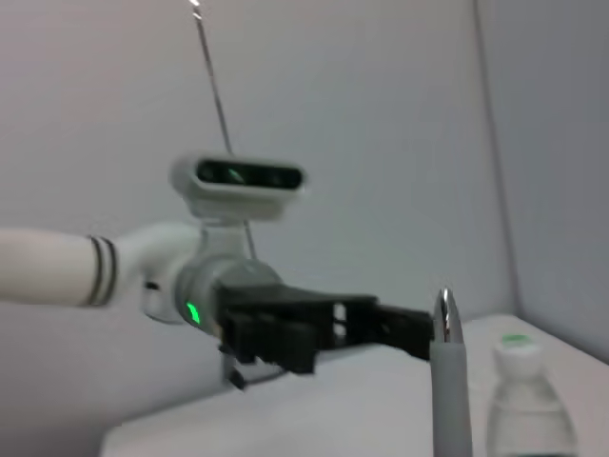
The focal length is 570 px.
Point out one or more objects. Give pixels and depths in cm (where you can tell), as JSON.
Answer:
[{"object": "pen", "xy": [447, 382]}, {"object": "upright bottle", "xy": [532, 405], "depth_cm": 38.5}]

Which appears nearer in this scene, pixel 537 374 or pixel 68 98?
pixel 537 374

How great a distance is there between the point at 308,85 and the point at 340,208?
0.572ft

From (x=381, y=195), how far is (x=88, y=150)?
0.40 m

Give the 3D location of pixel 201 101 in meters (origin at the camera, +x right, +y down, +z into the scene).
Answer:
(-0.142, -0.166, 0.749)

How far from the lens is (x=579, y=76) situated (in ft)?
2.12

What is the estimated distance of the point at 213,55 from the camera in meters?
0.75

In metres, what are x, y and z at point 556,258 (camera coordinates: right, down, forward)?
(0.321, 0.038, 0.762)

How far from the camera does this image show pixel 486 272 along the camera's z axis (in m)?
0.89

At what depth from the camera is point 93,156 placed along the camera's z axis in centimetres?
72.2

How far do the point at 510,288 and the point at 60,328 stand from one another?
0.65 meters

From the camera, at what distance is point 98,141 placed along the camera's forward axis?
2.365 ft

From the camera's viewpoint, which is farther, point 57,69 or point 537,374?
point 57,69

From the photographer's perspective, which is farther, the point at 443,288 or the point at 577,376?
the point at 443,288

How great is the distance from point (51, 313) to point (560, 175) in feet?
2.16

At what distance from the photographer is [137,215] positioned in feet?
2.45

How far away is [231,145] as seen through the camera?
76.8 cm

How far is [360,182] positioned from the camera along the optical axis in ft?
2.68
